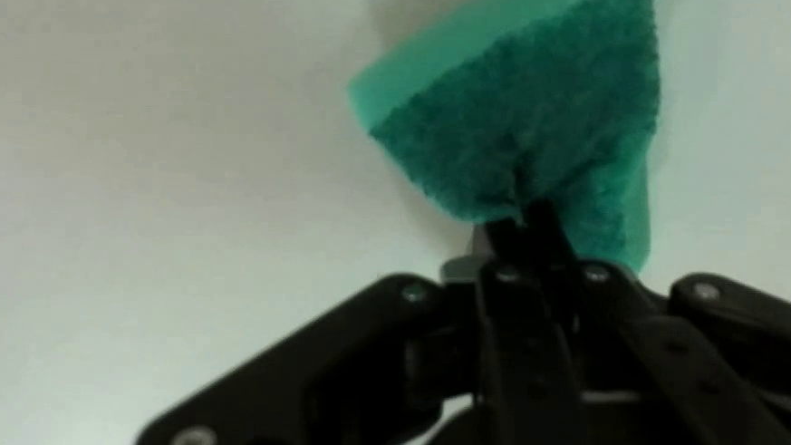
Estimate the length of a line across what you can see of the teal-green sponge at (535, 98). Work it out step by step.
Physical size ≈ 6.9 cm
Edge pixels: (351, 84), (660, 108)
Size in pixels = √((660 - 351)² + (108 - 84)²) = 310 px
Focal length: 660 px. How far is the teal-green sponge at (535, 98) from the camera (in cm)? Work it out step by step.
Distance from the camera = focal length · physical size / size in pixels = 660 · 6.9 / 310 = 14.7 cm
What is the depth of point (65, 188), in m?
0.155
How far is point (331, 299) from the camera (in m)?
0.182
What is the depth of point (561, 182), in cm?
15.5
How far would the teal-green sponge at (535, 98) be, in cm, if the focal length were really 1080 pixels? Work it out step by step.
Distance from the camera = focal length · physical size / size in pixels = 1080 · 6.9 / 310 = 24.0 cm
